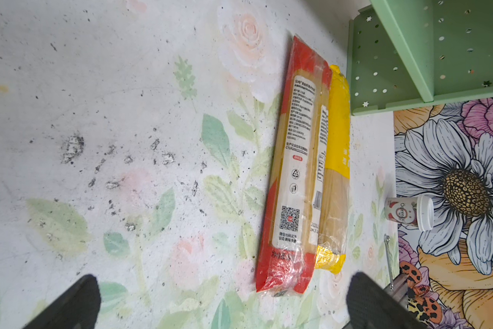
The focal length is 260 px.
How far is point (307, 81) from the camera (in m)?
0.322
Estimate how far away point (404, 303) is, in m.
0.658
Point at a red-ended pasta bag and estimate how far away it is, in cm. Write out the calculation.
Location: (288, 243)
Edges: (281, 291), (317, 54)
Size in pixels = √((317 - 281)² + (291 - 54)²) = 240 px
Real size ≈ 27.3 cm
Depth = focal length · real size / size in pixels = 260 · 27.3 / 240 = 29.6 cm
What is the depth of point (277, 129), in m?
0.319
